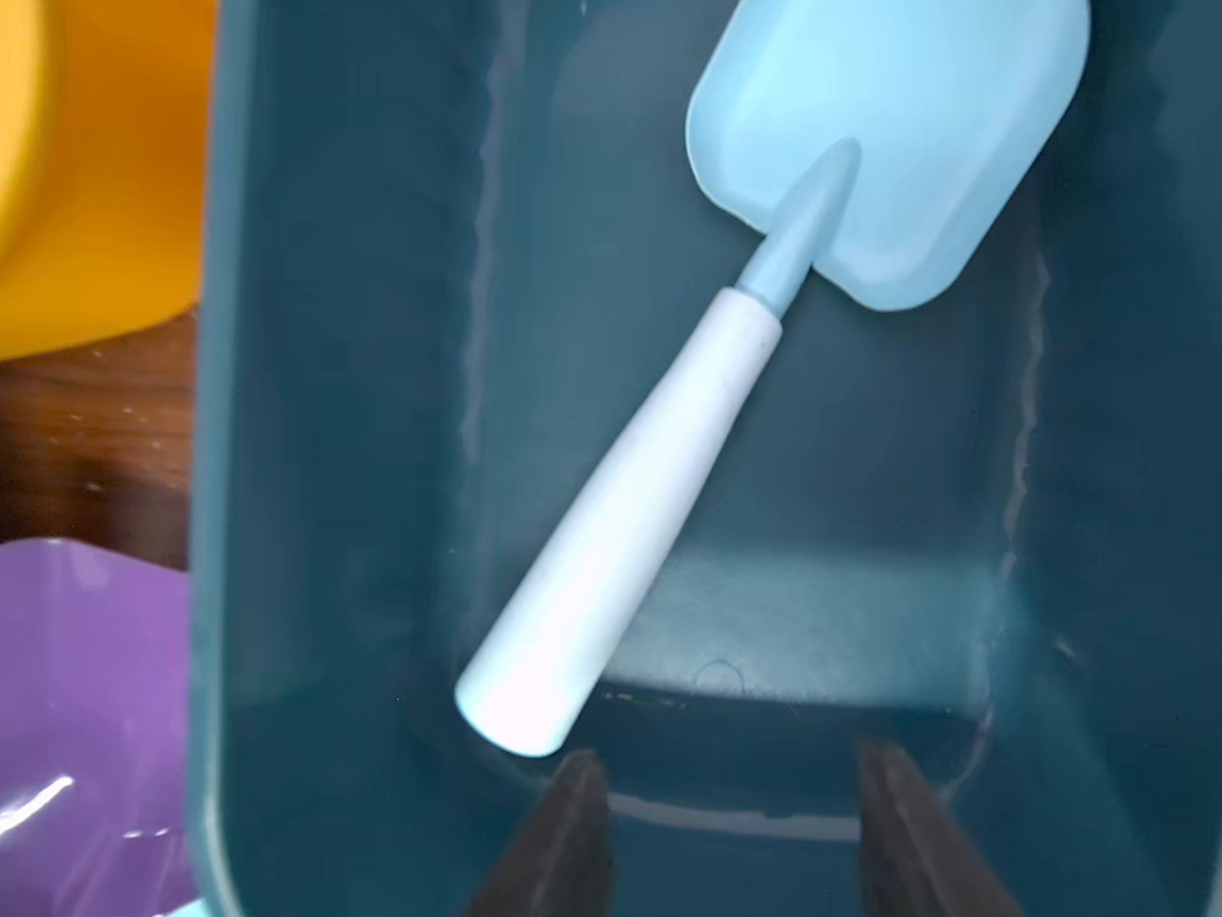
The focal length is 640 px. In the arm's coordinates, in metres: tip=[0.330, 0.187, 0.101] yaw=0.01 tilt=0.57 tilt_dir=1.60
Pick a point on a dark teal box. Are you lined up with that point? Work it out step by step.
Dark teal box: pixel (325, 448)
Going straight down, the gripper lands at: (713, 663)
Gap right in the picture: about -0.078 m
Gap up in the picture: about 0.049 m
Picture right, in the arm's axes = (cos(yaw), sin(yaw)) = (cos(0.01), sin(0.01)) = (1.000, 0.010)
Picture up, in the arm's axes = (-sin(yaw), cos(yaw)) = (-0.010, 1.000)
Move = gap right * picture right + gap up * picture up = -0.078 * (1.000, 0.010) + 0.049 * (-0.010, 1.000) = (-0.078, 0.048) m
New position = tip + move = (0.330, 0.187) + (-0.078, 0.048) = (0.252, 0.235) m
Length of the move = sqrt((-0.078)^2 + 0.048^2) = 0.092 m
Lined up (within 0.02 m)? 0.092 >= 0.02, so no
